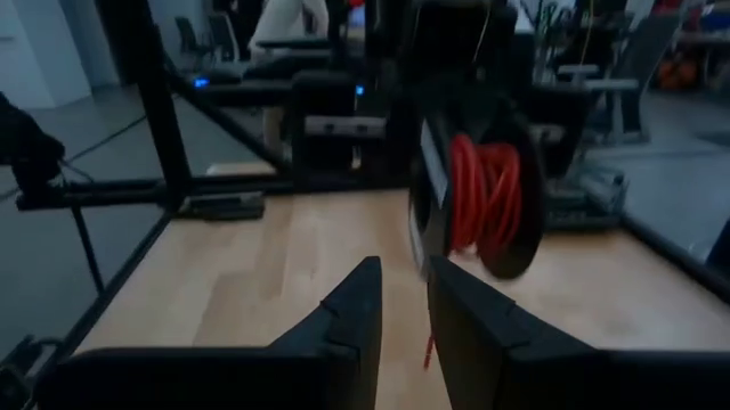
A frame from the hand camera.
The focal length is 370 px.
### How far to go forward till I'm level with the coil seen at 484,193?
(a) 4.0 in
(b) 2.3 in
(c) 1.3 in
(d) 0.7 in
b

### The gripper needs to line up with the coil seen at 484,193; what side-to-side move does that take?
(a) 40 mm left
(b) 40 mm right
b

